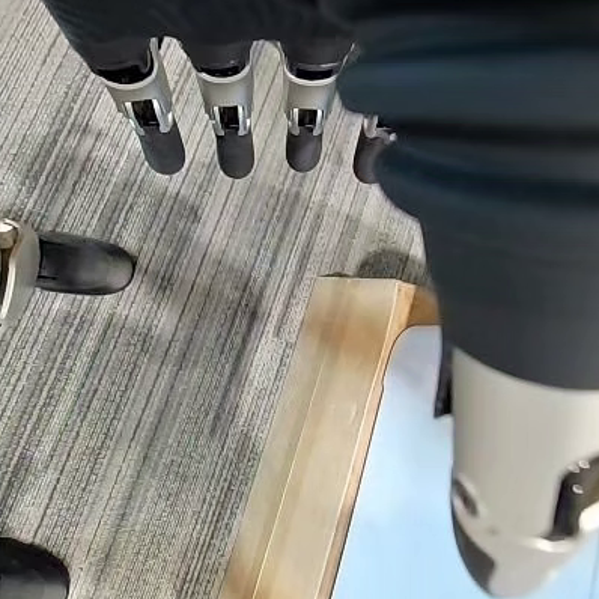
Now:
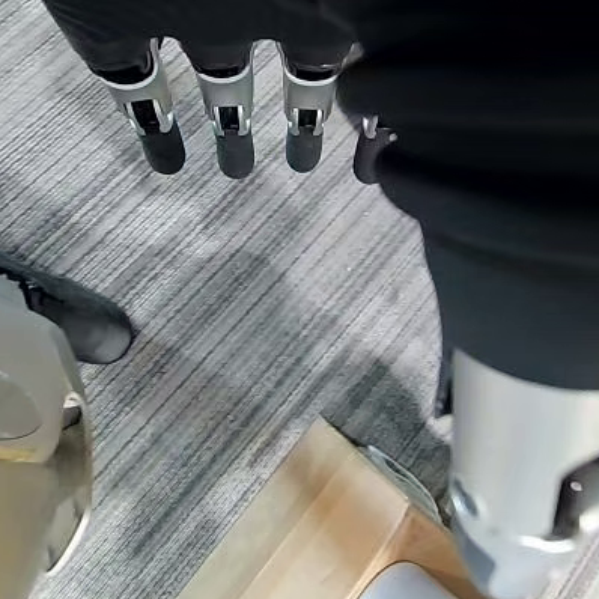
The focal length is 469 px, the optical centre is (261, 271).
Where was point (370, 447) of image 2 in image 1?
hidden
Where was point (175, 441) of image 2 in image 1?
[206, 336]
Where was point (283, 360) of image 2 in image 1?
[270, 240]
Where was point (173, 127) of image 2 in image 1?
on the gripper
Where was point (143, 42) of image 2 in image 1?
on the gripper
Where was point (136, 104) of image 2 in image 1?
on the gripper
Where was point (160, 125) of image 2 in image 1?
on the gripper
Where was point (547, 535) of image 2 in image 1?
on the gripper
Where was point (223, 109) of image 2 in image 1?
on the gripper
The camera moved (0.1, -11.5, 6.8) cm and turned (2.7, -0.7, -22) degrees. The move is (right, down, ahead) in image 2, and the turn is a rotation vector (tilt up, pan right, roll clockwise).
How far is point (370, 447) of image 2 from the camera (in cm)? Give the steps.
Same point in image 1: hidden, so can't triangulate
Depth: about 59.2 cm
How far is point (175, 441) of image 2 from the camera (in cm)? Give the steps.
Same point in image 1: (206, 336)
Lens distortion: small
Without the rotation = (206, 336) rotated by (-2.7, 0.7, 22) degrees = (187, 334)
Disparity in y = 334 - 441 = -107 px
Pixels from centre = 334 - 271 = 63 px
Depth = (focal length * move down - pixels from centre * move ahead) / disparity = (469 * (-11.5) - 63 * 6.8) / (-107) = (-5393.5 - 428.4) / (-107) = -5821.9 / (-107) = 54.4 cm
